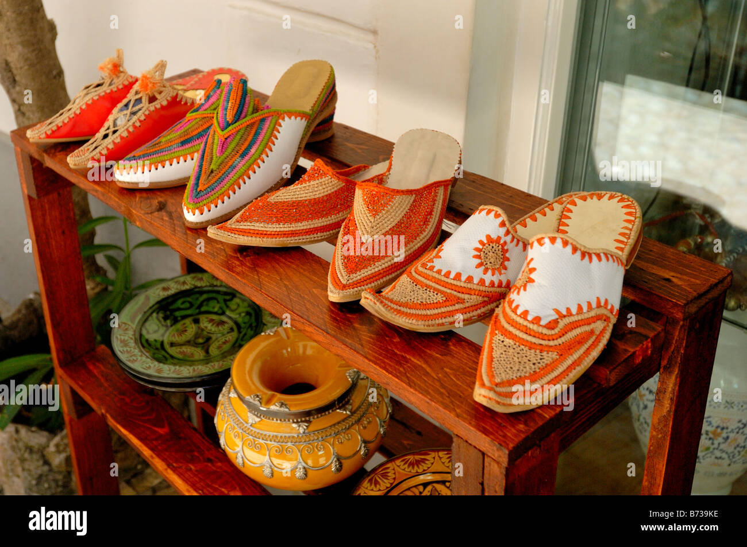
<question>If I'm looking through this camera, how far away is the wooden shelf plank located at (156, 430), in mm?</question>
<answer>It's 1516 millimeters away.</answer>
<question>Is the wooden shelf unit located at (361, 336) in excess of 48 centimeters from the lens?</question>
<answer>Yes.</answer>
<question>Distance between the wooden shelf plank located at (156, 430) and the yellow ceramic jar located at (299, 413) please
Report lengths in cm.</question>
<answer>Roughly 29 centimeters in a straight line.</answer>
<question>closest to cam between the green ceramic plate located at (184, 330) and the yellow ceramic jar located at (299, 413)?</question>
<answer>The yellow ceramic jar.</answer>
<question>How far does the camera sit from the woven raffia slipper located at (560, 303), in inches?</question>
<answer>Roughly 41 inches from the viewpoint.</answer>
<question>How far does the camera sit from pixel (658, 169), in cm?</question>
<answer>151 centimeters.</answer>
